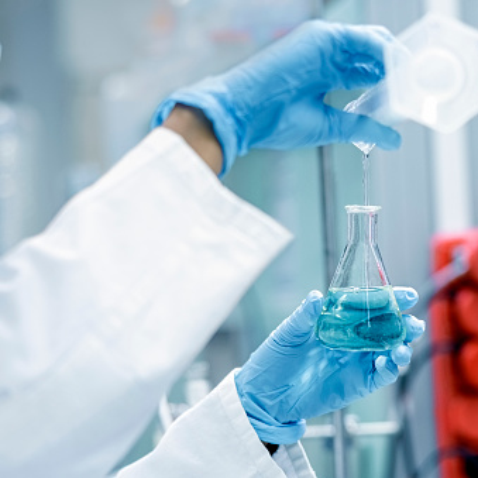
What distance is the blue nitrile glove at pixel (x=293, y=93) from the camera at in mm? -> 961
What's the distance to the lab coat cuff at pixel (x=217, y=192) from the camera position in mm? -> 977
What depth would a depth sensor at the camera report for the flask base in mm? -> 785
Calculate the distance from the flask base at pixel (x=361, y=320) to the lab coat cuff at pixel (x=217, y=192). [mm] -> 240
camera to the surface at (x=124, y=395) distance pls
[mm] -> 910
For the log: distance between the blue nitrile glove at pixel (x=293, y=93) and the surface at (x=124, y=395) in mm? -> 266
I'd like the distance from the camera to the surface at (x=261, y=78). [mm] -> 953
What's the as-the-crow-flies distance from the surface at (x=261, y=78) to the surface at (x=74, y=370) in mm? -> 264
